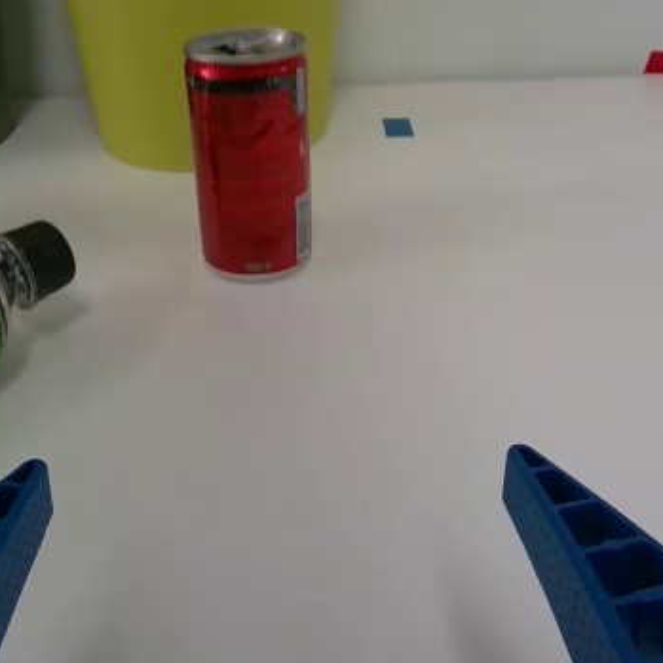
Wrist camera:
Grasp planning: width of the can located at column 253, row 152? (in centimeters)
4.9 centimeters
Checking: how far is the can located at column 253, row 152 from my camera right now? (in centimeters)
30.8 centimeters
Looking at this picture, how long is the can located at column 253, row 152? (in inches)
4.3 inches
